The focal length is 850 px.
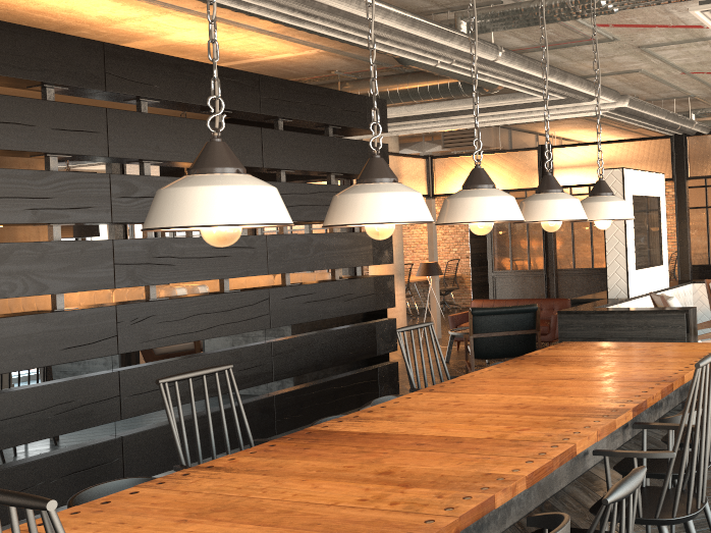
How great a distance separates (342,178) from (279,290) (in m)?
1.60

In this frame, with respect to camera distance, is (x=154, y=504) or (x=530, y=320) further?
(x=530, y=320)

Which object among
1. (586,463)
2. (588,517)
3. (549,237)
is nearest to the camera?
(586,463)

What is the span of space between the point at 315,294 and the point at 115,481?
12.3 feet

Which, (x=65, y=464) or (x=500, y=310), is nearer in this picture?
(x=65, y=464)

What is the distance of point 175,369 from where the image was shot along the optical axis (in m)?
5.91

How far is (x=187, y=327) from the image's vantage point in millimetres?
5994

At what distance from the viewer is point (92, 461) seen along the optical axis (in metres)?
5.47

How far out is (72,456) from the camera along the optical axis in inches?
212

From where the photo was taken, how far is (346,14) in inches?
187

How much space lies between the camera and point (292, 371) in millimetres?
6724

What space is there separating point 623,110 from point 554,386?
5115 millimetres

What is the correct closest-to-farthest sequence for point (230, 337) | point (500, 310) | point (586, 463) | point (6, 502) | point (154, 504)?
1. point (6, 502)
2. point (154, 504)
3. point (586, 463)
4. point (230, 337)
5. point (500, 310)

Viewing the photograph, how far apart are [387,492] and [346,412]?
4.82 metres

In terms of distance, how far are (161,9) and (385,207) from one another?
396 cm

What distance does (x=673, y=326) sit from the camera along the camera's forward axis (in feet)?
21.4

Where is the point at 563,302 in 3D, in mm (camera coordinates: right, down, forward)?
(2670, 482, 10870)

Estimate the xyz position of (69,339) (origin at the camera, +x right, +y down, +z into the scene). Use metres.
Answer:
(-1.50, 0.40, 5.37)

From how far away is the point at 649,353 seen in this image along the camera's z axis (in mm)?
4595

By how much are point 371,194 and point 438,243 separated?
51.9 ft

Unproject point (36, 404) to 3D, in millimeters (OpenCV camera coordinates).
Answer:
(-1608, 723, 5222)

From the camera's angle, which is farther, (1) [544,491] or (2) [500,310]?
(2) [500,310]

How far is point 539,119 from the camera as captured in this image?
8911 mm
